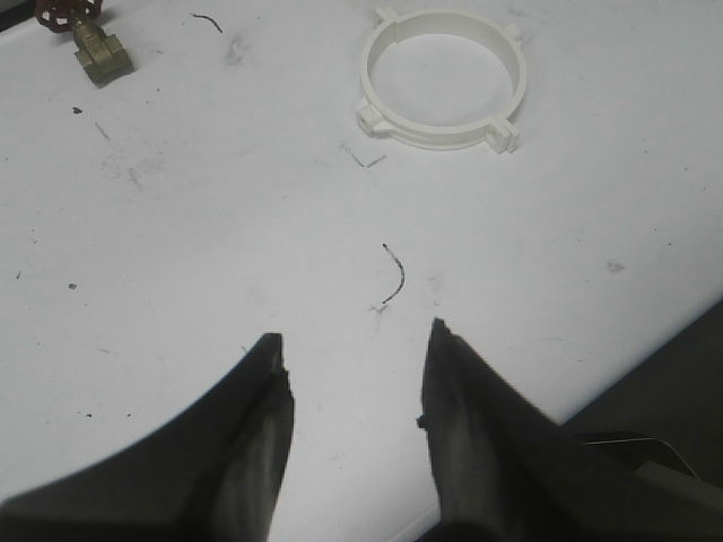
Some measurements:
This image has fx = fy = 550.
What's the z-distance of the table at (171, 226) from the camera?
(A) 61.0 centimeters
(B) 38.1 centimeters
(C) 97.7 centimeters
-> B
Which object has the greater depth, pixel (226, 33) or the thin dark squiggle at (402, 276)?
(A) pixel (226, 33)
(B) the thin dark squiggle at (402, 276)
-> A
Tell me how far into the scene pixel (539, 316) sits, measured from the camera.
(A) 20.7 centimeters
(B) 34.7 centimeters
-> B
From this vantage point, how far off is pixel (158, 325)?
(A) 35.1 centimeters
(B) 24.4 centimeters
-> A
